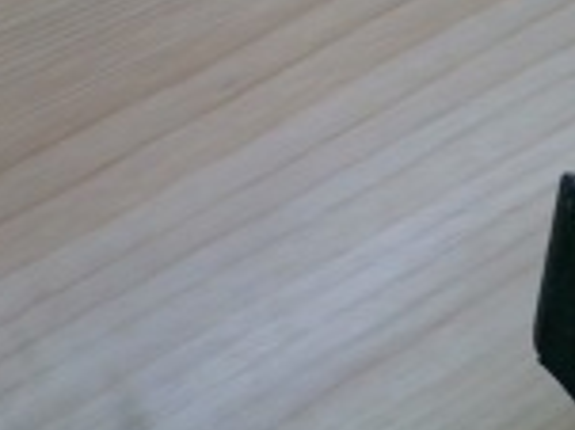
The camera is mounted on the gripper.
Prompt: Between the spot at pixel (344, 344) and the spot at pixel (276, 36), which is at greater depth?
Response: the spot at pixel (276, 36)

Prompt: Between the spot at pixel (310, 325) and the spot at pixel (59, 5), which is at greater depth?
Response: the spot at pixel (59, 5)

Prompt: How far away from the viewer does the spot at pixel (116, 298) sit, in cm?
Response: about 16.2 centimetres

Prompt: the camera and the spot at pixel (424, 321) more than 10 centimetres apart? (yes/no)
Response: yes

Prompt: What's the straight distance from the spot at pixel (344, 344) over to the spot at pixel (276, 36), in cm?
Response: about 7.3 centimetres

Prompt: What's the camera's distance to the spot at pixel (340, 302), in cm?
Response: about 16.7 centimetres

